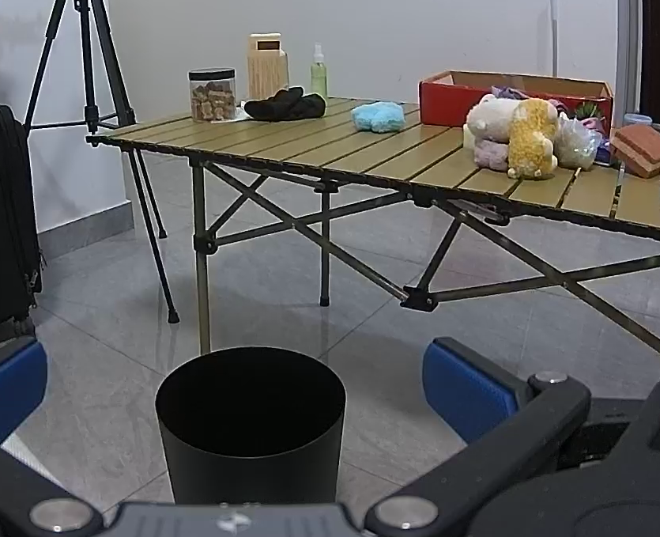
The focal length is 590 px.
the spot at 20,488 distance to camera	6 cm
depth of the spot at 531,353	123 cm
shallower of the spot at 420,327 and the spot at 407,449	the spot at 407,449
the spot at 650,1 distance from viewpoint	350 cm
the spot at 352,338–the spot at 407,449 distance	37 cm
